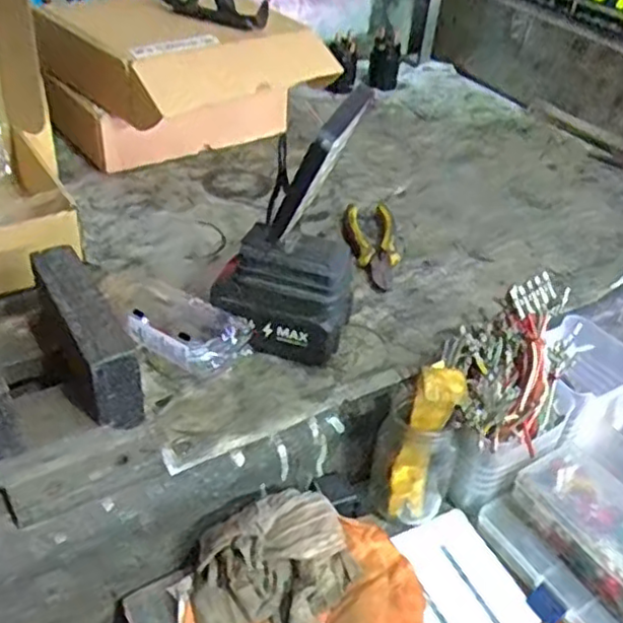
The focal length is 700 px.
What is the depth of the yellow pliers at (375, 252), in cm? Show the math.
Edge pixels: (358, 207), (374, 288)
True span across the line of sight ≈ 9.0 cm
Apparent span = √((374 - 358)² + (288 - 207)²) = 83 px
Depth = focal length × true span / apparent span = 700 × 9.0 / 83 = 75.9 cm
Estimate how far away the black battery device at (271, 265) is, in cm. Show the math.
Edge pixels: (369, 87), (260, 352)
True span across the line of sight ≈ 23.1 cm
Apparent span = √((369 - 260)² + (352 - 87)²) = 287 px
Depth = focal length × true span / apparent span = 700 × 23.1 / 287 = 56.3 cm
